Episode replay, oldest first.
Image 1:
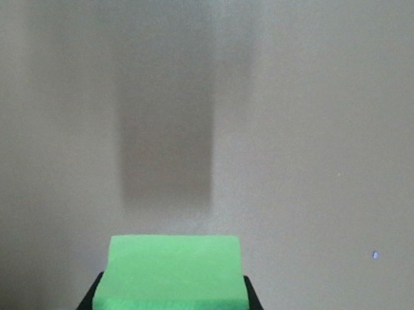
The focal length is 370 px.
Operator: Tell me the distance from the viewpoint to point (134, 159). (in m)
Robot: 0.259m.
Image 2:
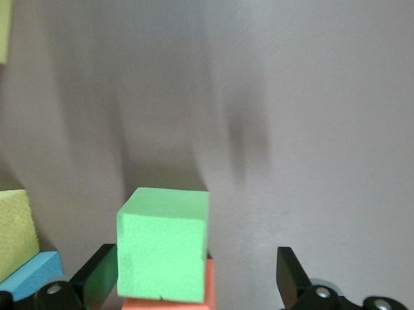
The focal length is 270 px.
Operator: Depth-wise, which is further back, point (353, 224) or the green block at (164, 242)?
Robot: Point (353, 224).
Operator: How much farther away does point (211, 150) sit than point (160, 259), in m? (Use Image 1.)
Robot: 0.112m.
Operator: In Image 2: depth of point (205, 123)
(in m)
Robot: 0.221m.
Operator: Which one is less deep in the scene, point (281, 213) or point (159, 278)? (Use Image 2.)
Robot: Point (159, 278).
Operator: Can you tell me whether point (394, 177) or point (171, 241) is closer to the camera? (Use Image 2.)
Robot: Point (171, 241).
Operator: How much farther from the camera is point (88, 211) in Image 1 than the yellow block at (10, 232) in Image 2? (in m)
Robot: 0.045m.
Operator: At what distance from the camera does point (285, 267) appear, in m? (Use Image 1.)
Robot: 0.282m.
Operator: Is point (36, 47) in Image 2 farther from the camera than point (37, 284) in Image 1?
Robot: No.
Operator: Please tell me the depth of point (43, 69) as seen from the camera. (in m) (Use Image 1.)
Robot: 0.244m.
